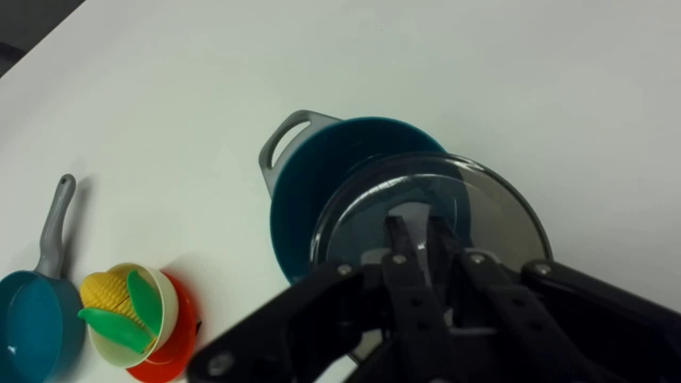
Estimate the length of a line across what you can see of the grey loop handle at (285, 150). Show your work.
Real size ≈ 5.1 cm
Edge pixels: (262, 176), (320, 112)
Size in the image = √((320 − 262)² + (176 − 112)²) = 86 px
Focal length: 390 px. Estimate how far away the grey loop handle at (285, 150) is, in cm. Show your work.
Distance = focal length × real size ÷ size in the image = 390 × 5.1 ÷ 86 = 23.1 cm
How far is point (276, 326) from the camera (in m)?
0.10
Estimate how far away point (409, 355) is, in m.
0.08
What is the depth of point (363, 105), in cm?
30.3
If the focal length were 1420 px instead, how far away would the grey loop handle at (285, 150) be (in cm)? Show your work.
Distance = focal length × real size ÷ size in the image = 1420 × 5.1 ÷ 86 = 84.2 cm
